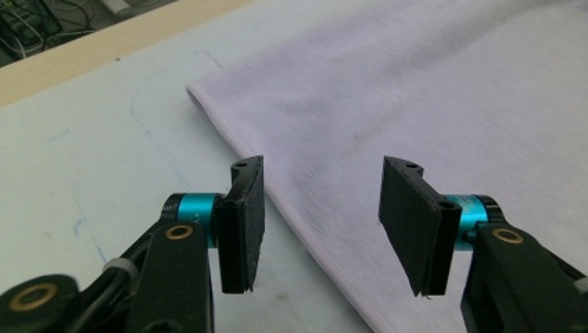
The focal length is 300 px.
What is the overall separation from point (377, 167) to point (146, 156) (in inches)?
5.60

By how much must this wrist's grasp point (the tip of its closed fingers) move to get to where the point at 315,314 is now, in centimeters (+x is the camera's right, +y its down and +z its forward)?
(0.0, 6.2, 2.8)

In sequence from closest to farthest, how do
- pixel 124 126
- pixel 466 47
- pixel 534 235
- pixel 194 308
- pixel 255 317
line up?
pixel 194 308 < pixel 255 317 < pixel 534 235 < pixel 124 126 < pixel 466 47

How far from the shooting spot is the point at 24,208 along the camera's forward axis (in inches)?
6.53

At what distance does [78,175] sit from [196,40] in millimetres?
133

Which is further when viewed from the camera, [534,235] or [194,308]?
[534,235]

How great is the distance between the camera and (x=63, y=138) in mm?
191

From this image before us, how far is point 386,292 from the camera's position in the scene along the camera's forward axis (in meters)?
0.148

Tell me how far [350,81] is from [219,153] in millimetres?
108

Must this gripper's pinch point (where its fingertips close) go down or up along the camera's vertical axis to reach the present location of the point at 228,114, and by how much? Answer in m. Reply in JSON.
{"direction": "up", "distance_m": 0.043}

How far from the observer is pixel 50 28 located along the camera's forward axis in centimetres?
121.6

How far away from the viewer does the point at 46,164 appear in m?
0.181

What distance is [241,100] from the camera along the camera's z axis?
0.686ft

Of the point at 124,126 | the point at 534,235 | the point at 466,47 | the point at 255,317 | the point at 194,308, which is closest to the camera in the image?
the point at 194,308

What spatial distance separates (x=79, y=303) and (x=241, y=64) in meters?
0.201

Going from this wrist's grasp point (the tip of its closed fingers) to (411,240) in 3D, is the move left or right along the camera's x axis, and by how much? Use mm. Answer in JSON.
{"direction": "right", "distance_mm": 23}

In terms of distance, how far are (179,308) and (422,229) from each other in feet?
0.196

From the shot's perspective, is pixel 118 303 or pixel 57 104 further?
pixel 57 104

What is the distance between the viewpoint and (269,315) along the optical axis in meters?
0.141

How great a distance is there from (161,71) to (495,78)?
0.813 ft

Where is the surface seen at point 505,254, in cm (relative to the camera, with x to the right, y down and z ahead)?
(4.4, 1.8, 6.2)

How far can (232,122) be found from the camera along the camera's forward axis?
199 millimetres

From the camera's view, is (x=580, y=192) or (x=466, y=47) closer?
(x=580, y=192)

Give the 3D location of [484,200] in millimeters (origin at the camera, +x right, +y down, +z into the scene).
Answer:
(52, 9, 82)

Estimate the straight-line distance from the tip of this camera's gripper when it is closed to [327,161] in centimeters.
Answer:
7.3

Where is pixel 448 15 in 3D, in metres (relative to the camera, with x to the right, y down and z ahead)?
(0.135, -0.132, 0.262)

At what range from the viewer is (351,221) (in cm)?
16.6
